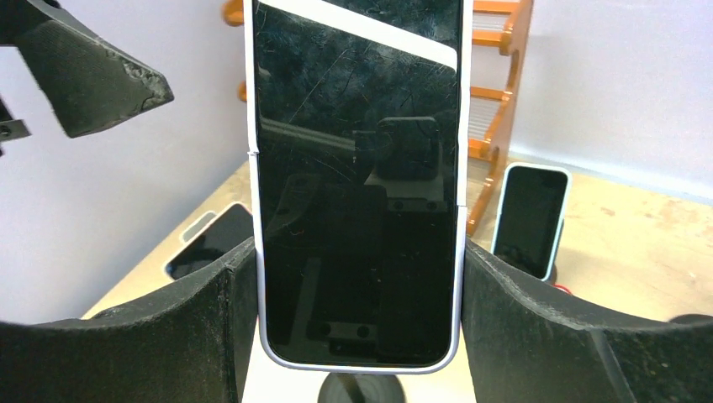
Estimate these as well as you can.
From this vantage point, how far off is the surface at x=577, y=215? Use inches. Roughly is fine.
23 in.
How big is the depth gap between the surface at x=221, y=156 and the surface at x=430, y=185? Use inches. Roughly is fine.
26 in.
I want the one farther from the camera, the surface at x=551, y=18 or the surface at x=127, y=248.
The surface at x=127, y=248.
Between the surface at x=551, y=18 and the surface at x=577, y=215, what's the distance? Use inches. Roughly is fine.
12 in.
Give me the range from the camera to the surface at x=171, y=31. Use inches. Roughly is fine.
24 in.
